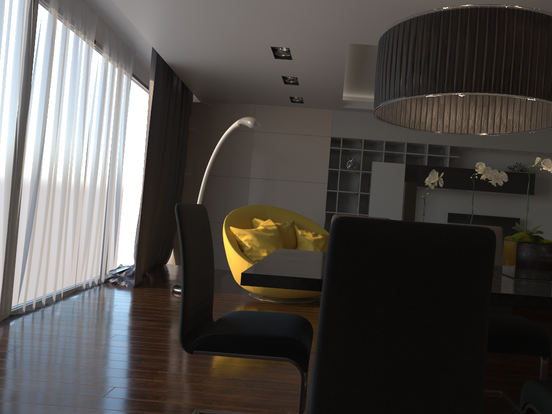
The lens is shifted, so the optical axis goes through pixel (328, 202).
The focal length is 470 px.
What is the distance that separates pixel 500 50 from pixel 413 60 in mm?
300

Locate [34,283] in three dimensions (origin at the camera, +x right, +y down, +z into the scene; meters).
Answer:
(-2.34, 0.65, 3.78)

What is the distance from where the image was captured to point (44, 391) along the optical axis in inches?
90.8

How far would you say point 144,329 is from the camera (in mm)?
3537

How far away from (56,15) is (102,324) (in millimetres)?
2474

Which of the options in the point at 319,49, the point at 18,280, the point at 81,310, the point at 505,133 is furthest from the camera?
the point at 319,49

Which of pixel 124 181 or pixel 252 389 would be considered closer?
pixel 252 389

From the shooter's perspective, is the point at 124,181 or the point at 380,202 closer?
the point at 124,181

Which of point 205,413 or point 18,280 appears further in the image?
point 18,280

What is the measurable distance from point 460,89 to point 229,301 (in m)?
3.77

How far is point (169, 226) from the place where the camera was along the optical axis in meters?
6.72

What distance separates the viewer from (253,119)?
4148 millimetres

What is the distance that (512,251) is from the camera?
196 centimetres

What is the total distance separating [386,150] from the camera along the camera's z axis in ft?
24.3

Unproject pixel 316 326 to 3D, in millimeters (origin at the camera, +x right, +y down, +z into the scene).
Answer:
(-98, 1053, 4023)

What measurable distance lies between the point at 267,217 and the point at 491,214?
12.1ft

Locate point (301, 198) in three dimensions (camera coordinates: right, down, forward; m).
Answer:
(-0.40, -0.05, 7.03)

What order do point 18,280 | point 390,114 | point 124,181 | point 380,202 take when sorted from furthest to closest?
point 380,202 > point 124,181 > point 18,280 > point 390,114

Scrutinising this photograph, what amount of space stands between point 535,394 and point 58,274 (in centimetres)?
410

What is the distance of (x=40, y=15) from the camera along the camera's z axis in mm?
3579

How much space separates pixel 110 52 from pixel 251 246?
253 centimetres

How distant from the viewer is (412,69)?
1.73 metres

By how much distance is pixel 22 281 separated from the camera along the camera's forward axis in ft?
11.7
